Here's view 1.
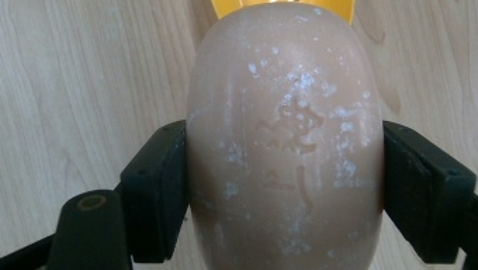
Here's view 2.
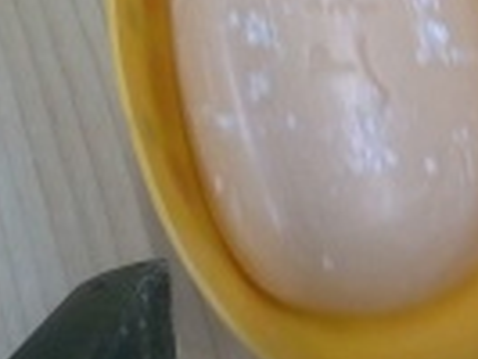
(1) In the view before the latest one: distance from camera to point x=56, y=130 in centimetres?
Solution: Approximately 20.4cm.
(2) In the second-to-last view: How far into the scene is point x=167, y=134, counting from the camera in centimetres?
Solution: Approximately 8.9cm.
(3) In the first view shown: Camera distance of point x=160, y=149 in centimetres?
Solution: Approximately 7.9cm.
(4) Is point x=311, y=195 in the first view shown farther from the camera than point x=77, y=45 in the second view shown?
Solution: No.
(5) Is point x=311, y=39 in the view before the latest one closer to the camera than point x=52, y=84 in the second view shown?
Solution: Yes.
